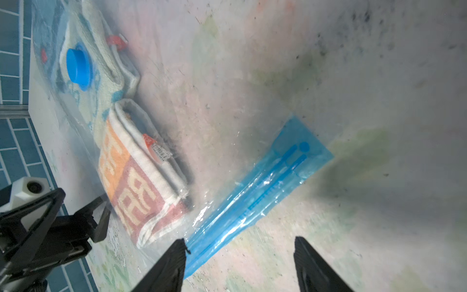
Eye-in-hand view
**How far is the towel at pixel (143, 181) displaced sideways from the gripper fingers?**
10.2 cm to the left.

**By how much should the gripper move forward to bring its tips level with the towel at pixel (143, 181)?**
~8.3 cm.

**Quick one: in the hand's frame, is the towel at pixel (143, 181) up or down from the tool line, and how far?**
2.0 cm down.

